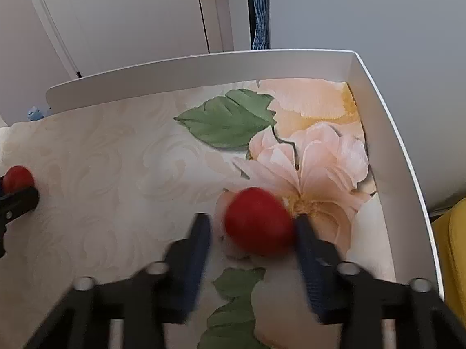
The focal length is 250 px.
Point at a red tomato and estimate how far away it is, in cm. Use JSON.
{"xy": [259, 224], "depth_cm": 10.6}
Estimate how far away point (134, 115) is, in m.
0.177
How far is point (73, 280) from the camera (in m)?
0.110
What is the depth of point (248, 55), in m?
0.156
